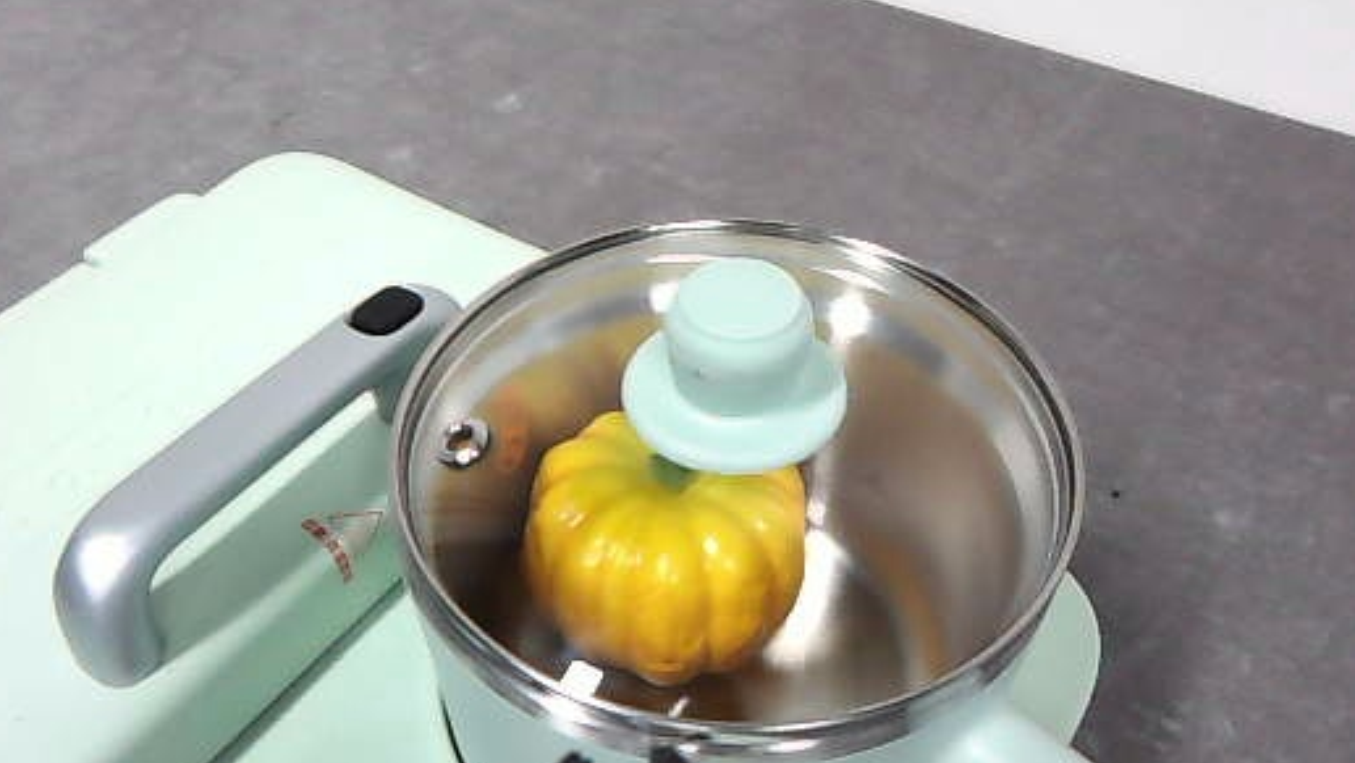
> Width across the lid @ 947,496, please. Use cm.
15.2
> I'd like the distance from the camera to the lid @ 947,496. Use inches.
12.1
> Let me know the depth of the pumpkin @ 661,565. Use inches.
12.0
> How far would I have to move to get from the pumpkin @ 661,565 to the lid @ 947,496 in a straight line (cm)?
7.7
